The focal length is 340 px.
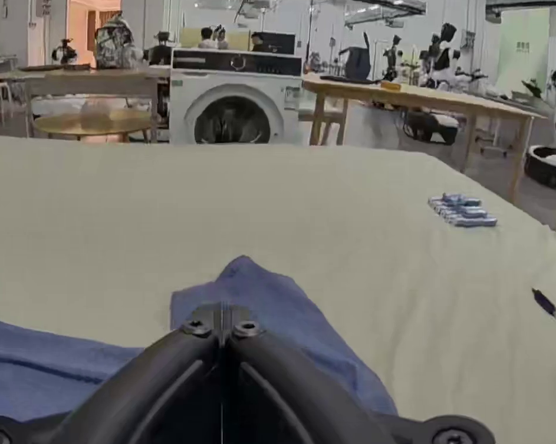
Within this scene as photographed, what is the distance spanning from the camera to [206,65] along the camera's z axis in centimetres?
128.8

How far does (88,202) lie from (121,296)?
0.27 metres

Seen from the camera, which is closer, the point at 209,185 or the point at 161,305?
the point at 161,305

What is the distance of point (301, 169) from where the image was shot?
0.82 metres

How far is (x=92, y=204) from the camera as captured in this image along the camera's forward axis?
0.53 metres

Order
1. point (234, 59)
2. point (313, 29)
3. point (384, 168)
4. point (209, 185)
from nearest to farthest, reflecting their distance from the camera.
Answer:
point (209, 185), point (384, 168), point (234, 59), point (313, 29)

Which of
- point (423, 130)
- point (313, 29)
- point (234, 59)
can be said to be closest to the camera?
point (234, 59)

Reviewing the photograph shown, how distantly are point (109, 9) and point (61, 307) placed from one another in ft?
22.17

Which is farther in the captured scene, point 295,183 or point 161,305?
point 295,183

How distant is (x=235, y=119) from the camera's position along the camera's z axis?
4.854ft

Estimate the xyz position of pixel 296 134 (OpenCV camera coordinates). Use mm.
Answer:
(94, -404, 1531)

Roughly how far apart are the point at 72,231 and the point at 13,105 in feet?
14.95

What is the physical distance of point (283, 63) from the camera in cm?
135.4

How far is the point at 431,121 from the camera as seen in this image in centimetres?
389.0

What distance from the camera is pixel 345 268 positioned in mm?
475

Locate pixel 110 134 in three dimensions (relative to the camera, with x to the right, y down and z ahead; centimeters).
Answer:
(-82.5, -41.8, 147.1)

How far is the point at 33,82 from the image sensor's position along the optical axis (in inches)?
48.20

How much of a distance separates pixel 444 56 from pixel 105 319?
451.1 centimetres

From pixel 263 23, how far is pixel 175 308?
7512 millimetres

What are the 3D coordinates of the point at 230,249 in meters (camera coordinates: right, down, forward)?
(-0.068, 0.040, 0.483)

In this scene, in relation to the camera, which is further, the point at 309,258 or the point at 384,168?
the point at 384,168

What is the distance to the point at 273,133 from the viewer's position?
151.2 centimetres

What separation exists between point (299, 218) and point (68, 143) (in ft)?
2.32
